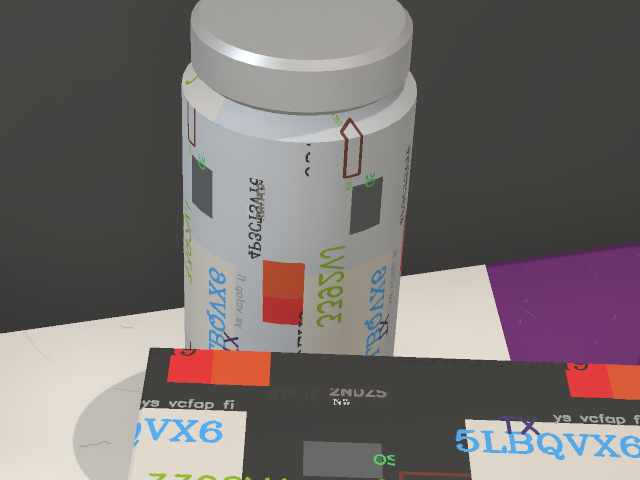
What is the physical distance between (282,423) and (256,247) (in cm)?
6.1

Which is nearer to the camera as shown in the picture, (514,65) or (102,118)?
(102,118)

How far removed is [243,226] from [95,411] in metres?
0.102

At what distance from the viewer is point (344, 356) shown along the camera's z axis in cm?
34.3

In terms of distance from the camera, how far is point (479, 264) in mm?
509

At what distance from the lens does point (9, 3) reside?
40.4cm

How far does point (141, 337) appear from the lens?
467 mm

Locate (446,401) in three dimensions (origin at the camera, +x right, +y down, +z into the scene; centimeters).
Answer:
(2.9, 3.7, 33.1)

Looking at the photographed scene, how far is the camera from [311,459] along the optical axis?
1.027ft

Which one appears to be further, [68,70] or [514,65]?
[514,65]

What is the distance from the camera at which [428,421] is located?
0.325 meters

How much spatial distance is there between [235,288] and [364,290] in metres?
0.034

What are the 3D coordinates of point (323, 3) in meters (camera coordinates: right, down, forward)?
(0.001, -0.060, 0.368)

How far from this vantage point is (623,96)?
0.486m

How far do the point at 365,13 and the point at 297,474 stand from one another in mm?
122

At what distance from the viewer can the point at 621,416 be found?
0.329 m

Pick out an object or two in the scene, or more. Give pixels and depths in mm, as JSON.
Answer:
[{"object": "jar", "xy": [296, 174], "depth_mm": 354}]

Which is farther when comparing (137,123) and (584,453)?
(137,123)
